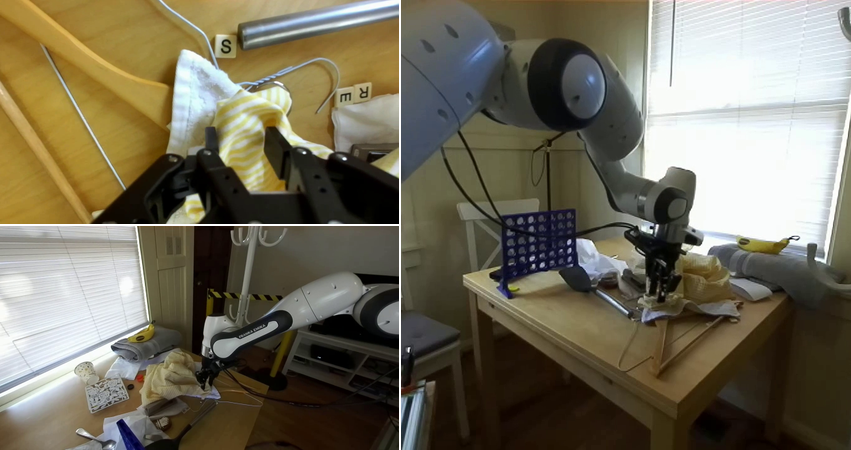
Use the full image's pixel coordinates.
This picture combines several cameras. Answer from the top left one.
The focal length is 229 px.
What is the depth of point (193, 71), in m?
0.191
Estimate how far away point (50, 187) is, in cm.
20.9
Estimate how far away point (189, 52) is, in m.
0.188
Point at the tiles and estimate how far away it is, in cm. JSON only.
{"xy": [225, 46], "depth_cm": 19.6}
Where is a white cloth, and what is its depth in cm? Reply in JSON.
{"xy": [199, 84], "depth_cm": 19.3}
